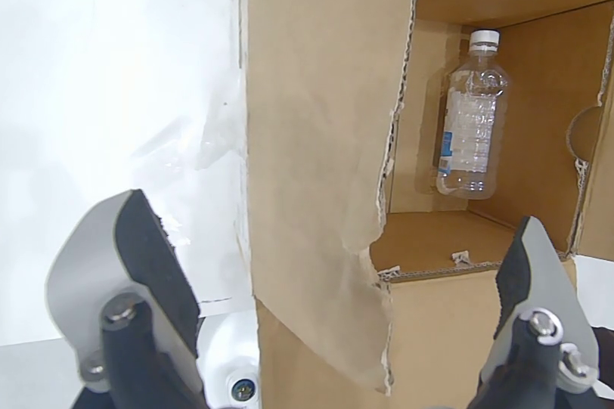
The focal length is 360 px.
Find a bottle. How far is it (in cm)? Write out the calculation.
Position in the image: (478, 86)
Edge pixels: (465, 197), (484, 29)
Size in pixels = √((484 - 465)² + (197 - 29)²) = 169 px
True size ≈ 18.4 cm
Distance = focal length × true size / size in pixels = 360 × 18.4 / 169 = 39.2 cm
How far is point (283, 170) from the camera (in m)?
0.18
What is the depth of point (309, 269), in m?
0.17
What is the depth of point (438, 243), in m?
0.35
